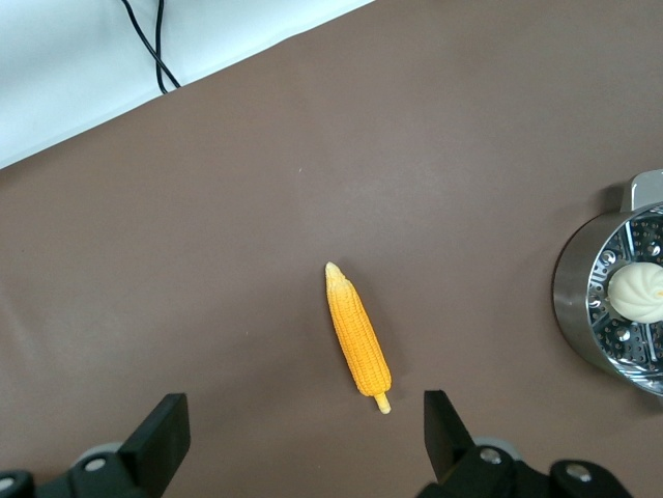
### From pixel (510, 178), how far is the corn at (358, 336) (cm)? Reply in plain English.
Straight-line distance, pixel (510, 178) to the corn at (358, 336): 29.5 cm.

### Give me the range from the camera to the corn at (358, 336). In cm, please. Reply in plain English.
In this image, the depth of the corn at (358, 336) is roughly 51.0 cm.

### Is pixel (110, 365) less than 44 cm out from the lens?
No

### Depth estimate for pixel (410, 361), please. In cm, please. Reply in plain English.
The camera sees pixel (410, 361) at a depth of 55.1 cm.

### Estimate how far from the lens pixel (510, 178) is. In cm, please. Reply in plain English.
The camera depth at pixel (510, 178) is 54.3 cm.

